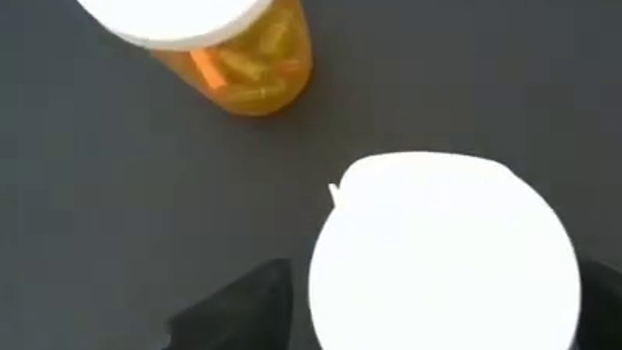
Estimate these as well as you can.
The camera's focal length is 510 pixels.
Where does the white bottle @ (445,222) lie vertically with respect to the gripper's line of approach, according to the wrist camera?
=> Up 0.9 inches
